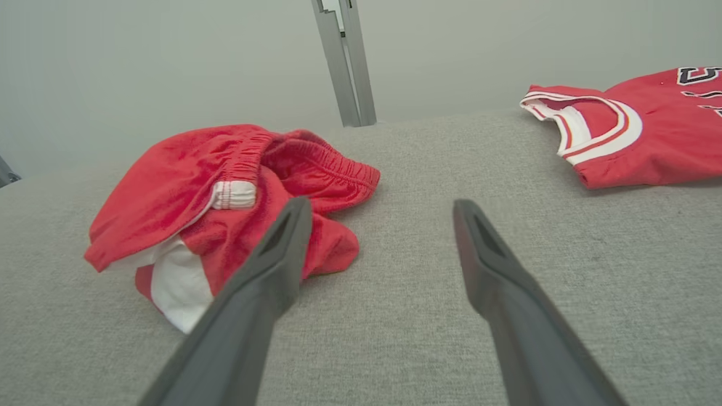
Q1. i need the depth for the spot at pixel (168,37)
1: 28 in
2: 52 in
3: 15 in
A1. 1: 28 in

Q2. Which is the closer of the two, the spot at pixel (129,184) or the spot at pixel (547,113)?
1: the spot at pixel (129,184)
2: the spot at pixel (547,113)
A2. 1: the spot at pixel (129,184)

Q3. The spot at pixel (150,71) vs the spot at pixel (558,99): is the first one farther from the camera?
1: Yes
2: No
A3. 1: Yes

